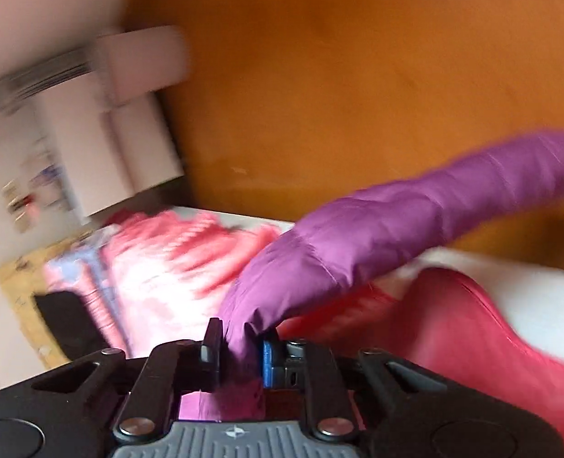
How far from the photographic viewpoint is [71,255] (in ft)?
3.243

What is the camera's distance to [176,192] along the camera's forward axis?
4.344 feet

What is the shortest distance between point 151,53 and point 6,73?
664 millimetres

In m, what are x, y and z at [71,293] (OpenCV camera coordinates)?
(-0.711, 0.212, 0.974)

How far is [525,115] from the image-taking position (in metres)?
0.310

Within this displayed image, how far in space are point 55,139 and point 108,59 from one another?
368mm

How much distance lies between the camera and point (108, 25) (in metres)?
1.009

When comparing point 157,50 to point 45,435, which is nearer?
point 45,435

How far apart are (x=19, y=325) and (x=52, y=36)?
4.107ft

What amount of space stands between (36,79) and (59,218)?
24.69 inches

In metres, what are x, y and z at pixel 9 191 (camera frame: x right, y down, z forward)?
(-1.174, -0.191, 1.117)

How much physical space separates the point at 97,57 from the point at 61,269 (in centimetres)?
70.8

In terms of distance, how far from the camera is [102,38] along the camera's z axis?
2.489ft

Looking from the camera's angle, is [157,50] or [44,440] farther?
[157,50]

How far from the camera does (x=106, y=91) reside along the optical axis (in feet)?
2.649

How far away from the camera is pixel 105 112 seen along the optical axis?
1019 millimetres

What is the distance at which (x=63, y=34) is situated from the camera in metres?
0.881

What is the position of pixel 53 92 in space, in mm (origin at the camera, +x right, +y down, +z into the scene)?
(-766, -493, 899)

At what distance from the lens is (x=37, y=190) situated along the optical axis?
1192 mm

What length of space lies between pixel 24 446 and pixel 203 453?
0.034 metres
